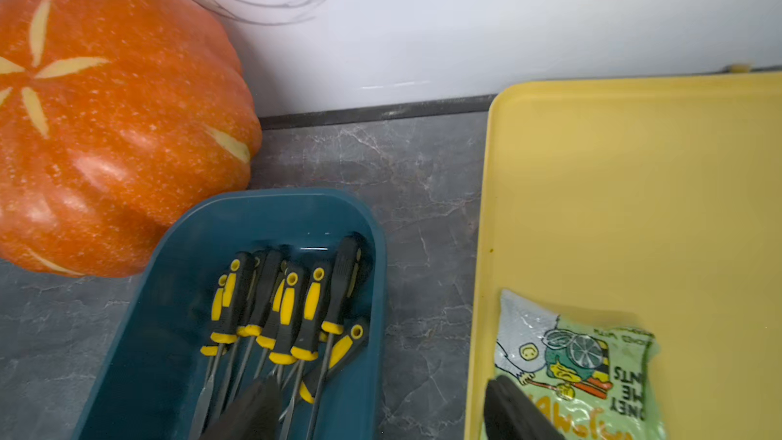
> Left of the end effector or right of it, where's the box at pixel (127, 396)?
left
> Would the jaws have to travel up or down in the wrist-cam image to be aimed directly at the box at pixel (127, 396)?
down
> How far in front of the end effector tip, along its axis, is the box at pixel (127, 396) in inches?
about 2.8 inches
